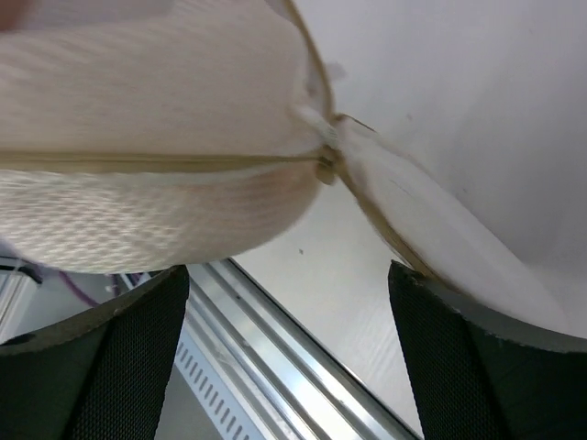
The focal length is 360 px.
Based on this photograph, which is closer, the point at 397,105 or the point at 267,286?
the point at 397,105

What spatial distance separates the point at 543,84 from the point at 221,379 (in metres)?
0.377

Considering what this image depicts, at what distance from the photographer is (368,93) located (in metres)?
0.338

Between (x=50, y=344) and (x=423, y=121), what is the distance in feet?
0.974

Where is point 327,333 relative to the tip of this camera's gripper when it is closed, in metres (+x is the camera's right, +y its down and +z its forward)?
(0.033, 0.075, 0.158)

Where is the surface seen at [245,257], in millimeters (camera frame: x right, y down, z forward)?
(-50, 39, 386)

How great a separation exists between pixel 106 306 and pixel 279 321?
25.4 centimetres

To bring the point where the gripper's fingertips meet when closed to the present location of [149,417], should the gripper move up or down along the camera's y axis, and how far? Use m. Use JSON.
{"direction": "down", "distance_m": 0.039}

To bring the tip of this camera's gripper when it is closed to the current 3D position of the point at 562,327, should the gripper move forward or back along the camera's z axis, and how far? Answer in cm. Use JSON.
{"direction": "forward", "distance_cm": 6.4}

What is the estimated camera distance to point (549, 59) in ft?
0.824

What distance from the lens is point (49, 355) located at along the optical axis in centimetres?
6.4

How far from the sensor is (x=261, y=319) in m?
0.353

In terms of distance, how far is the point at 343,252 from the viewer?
12.41 inches

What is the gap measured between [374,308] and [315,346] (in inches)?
2.58

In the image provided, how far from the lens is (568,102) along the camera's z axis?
9.39 inches

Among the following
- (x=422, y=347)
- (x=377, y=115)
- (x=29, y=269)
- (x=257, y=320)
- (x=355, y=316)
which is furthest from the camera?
(x=29, y=269)

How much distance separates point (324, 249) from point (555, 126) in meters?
0.195

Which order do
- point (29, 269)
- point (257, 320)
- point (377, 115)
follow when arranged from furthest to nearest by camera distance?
1. point (29, 269)
2. point (257, 320)
3. point (377, 115)

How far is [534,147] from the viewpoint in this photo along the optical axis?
0.245m

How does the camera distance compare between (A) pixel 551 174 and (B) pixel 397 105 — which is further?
(B) pixel 397 105

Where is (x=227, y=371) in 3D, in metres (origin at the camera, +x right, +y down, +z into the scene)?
(-0.065, 0.153, 0.362)

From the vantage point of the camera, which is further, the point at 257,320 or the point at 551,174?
the point at 257,320

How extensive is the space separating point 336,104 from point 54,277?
620 mm

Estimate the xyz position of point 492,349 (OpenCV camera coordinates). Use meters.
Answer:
(0.041, 0.027, 0.073)

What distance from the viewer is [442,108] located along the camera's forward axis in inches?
11.45

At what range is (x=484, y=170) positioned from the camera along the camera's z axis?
261 mm

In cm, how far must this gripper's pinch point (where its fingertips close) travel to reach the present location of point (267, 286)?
21.4
